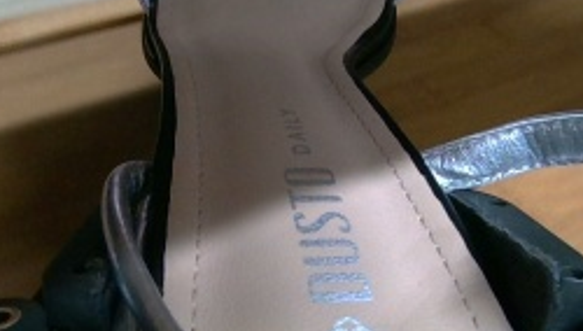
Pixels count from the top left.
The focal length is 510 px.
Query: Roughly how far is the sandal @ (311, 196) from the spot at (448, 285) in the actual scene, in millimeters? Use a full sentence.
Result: The sandal @ (311, 196) and the spot at (448, 285) are 27 mm apart.
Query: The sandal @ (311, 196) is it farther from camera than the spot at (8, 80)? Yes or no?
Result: No.
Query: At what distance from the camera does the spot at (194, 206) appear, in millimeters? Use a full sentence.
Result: The distance from the camera to the spot at (194, 206) is 86 mm.
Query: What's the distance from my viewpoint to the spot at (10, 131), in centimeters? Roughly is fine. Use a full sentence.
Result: In camera coordinates, the spot at (10, 131) has a depth of 18 cm.
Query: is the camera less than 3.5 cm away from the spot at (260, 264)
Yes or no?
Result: No.
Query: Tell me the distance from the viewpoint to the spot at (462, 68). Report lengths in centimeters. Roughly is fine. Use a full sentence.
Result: The spot at (462, 68) is at a depth of 21 cm.
